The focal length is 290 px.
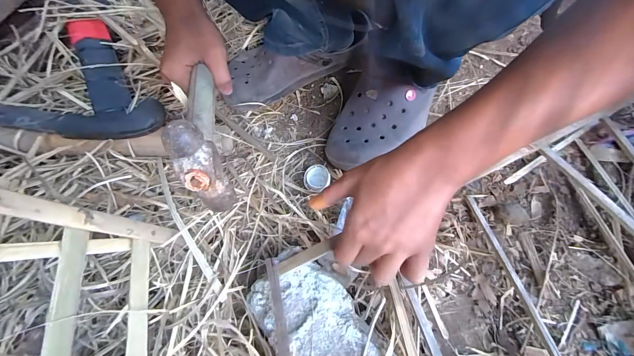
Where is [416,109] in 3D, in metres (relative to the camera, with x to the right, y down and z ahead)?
(0.145, -0.100, 0.421)

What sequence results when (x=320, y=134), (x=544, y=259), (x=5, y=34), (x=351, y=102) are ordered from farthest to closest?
(x=5, y=34)
(x=320, y=134)
(x=351, y=102)
(x=544, y=259)

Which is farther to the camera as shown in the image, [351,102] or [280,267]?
[351,102]

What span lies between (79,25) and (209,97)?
46.3 centimetres

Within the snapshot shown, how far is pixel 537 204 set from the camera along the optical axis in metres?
0.368

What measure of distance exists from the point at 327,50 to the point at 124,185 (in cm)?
36.4

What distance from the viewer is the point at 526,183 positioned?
0.383 meters

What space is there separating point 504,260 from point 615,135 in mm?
253

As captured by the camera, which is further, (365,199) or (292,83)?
(292,83)

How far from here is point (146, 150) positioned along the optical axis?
1.419 ft

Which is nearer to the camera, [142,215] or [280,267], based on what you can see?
[280,267]

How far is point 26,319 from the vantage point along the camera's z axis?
313 millimetres

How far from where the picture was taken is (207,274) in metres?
0.301

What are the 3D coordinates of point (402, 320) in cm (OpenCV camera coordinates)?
(8.1, 13.4, 27.3)

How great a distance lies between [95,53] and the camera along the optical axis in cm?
51.9

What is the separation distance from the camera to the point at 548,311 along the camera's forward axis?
1.026ft

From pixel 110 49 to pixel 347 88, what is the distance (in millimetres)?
443

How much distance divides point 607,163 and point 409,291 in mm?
322

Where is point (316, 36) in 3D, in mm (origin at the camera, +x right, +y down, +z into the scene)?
(0, -216, 439)

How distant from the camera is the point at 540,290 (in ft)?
1.036

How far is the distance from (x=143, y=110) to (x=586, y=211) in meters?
0.599

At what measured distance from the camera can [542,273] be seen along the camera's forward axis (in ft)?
1.064

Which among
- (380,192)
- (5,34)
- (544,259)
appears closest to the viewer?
(380,192)
